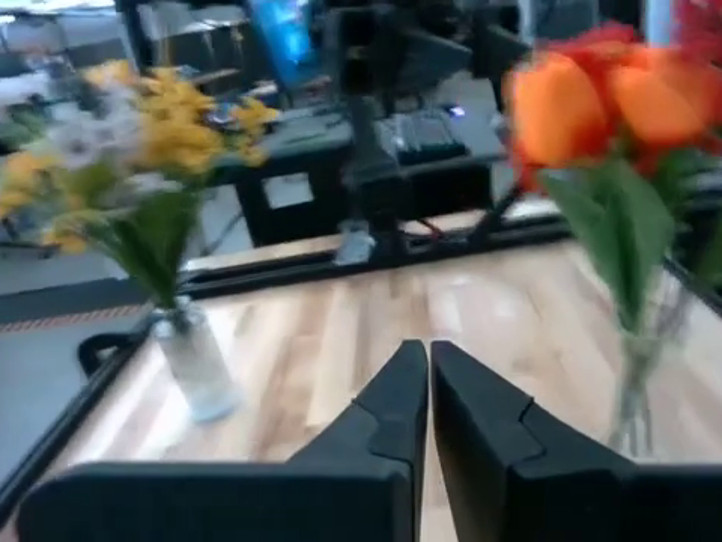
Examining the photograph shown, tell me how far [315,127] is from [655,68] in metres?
1.046

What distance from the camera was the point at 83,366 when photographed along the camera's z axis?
682mm

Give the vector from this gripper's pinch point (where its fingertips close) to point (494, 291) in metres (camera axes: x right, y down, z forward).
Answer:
(0.164, 0.007, 0.540)

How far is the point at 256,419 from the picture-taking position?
519 mm

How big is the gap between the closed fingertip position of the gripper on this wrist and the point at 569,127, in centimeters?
14.0

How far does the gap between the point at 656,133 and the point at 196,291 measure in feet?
2.407

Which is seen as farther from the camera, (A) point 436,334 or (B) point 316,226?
(B) point 316,226

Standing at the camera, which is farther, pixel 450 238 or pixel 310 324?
pixel 450 238

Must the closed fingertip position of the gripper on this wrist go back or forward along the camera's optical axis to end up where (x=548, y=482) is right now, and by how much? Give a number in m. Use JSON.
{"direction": "back", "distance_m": 0.062}

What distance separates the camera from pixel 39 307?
315.2cm

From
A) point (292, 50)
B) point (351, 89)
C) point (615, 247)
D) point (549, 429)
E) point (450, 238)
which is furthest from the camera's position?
point (292, 50)

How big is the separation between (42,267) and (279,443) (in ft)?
13.354

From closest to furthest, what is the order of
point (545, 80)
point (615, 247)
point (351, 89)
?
1. point (545, 80)
2. point (615, 247)
3. point (351, 89)

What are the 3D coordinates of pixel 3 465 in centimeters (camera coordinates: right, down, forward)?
(-133.4, 72.9, 186.3)

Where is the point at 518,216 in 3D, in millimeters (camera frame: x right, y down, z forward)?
(264, -92, 806)

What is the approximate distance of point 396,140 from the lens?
1109 millimetres

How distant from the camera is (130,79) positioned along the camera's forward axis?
0.398 meters

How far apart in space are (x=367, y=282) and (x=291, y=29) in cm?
60.5

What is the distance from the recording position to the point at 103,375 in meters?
0.632

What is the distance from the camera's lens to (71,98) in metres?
0.376

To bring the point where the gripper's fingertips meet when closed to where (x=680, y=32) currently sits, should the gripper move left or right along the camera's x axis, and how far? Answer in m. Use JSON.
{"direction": "right", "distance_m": 0.112}

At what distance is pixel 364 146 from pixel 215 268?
0.354 metres

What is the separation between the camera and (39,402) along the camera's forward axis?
7.207 ft

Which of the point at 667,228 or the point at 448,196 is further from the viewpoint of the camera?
the point at 448,196

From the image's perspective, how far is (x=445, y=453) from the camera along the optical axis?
8.7 cm

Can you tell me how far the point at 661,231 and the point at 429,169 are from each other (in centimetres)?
80.0

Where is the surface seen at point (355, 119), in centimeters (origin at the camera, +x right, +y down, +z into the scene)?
(-0.7, -21.8, 70.7)
